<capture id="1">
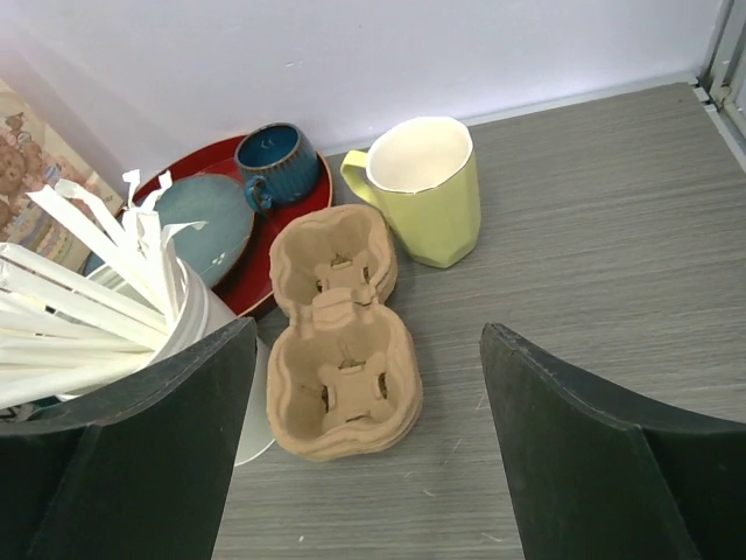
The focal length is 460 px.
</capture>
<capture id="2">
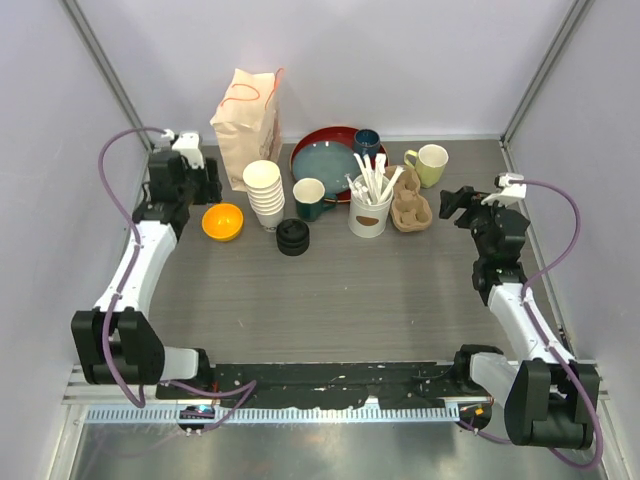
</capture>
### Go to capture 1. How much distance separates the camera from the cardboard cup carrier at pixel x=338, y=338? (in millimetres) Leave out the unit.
346

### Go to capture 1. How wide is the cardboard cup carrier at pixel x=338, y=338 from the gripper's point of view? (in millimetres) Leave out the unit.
97

